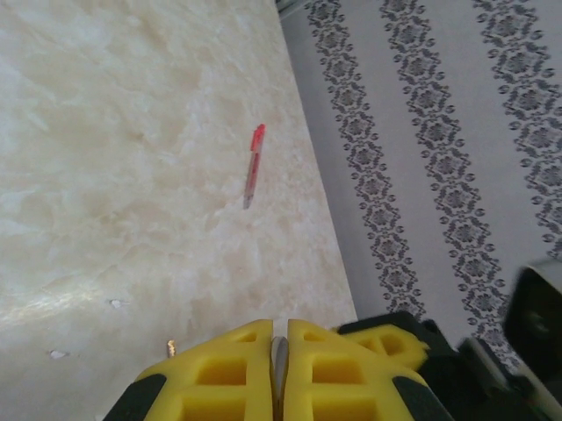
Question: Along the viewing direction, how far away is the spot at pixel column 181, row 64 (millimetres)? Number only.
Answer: 397

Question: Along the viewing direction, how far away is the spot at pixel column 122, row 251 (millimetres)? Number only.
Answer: 283

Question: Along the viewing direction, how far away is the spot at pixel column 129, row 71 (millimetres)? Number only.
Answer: 334

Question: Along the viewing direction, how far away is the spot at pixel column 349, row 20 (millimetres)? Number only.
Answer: 649

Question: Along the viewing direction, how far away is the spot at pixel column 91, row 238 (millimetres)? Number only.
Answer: 264

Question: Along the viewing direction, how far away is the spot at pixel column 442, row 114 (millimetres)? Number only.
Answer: 582

